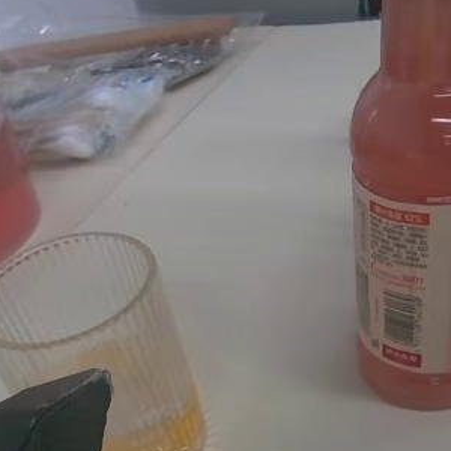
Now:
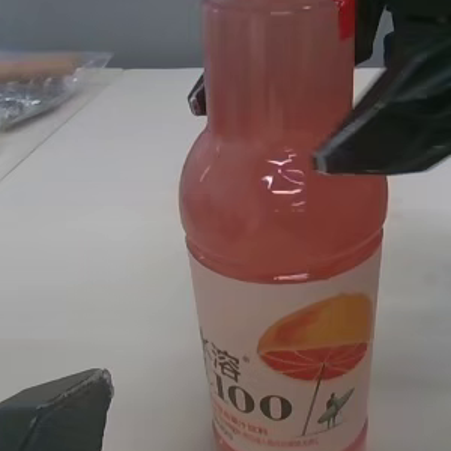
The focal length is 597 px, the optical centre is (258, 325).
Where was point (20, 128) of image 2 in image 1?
[182, 87]
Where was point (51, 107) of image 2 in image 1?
[210, 66]
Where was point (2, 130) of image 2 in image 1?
[166, 89]
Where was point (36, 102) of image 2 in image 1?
[197, 62]
